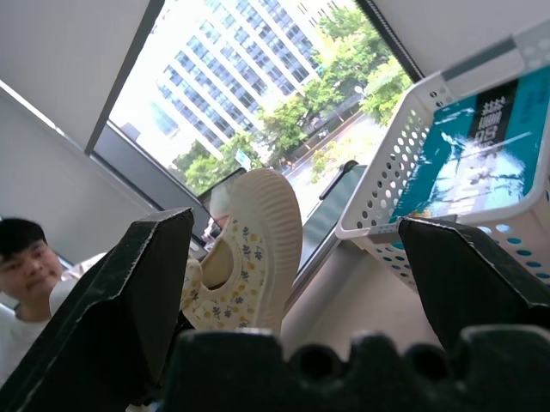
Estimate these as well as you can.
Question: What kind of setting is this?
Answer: It is indoors beside a large window, with a building and trees outside.

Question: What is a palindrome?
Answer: A palindrome is a word or phrase that reads the same forwards and backwards.

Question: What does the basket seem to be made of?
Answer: The basket seems to be made of white plastic.

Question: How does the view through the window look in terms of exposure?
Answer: Bright and partly overexposed.

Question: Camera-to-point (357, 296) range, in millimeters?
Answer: Its depth is about 447 millimeters.

